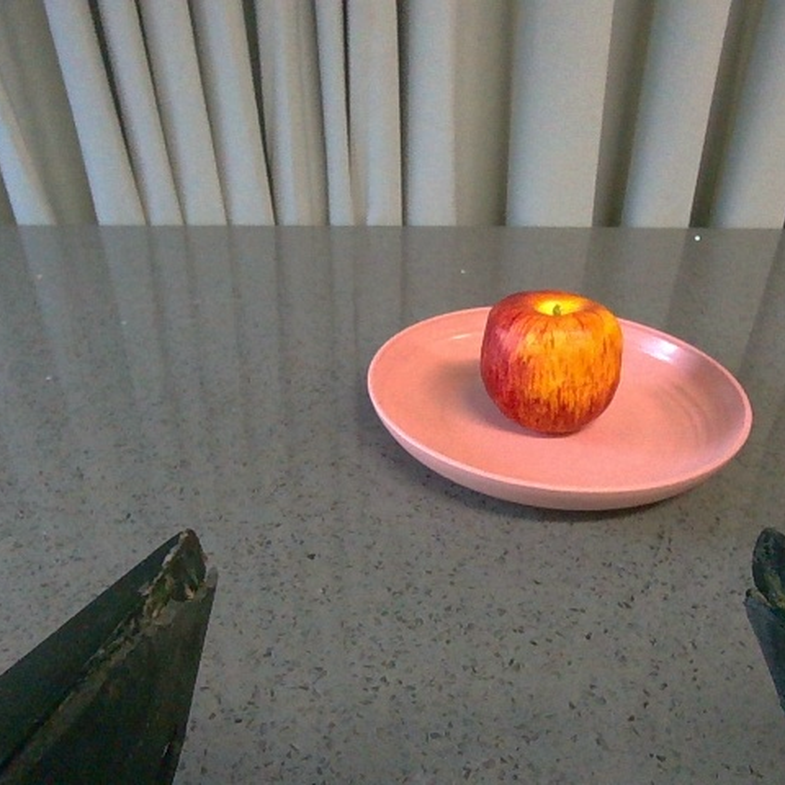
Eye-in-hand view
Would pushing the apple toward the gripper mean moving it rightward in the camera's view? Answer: no
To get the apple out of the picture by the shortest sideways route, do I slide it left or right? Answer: right
